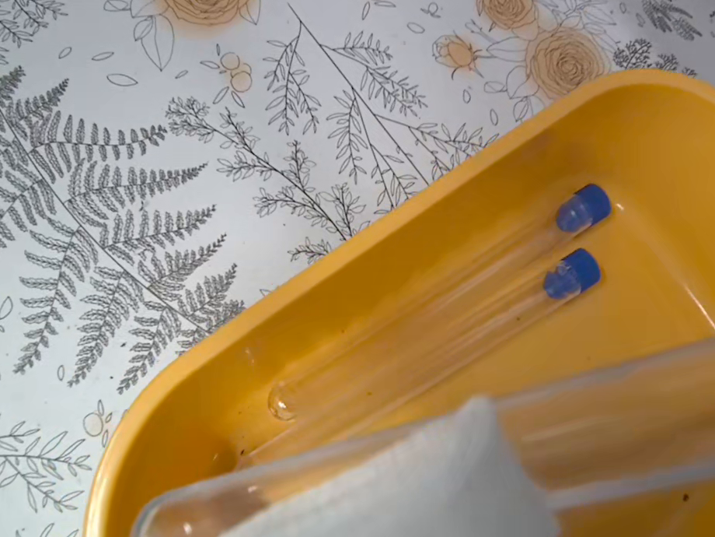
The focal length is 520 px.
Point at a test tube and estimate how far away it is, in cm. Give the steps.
Location: (400, 370)
Endpoints: (289, 427), (588, 252)
Size in pixels = √((588 - 289)² + (427 - 252)²) = 346 px
Real size ≈ 15.7 cm
Depth = focal length × real size / size in pixels = 520 × 15.7 / 346 = 23.6 cm
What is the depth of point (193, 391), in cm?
17.1
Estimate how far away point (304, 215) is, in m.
0.259
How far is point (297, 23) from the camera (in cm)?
28.5
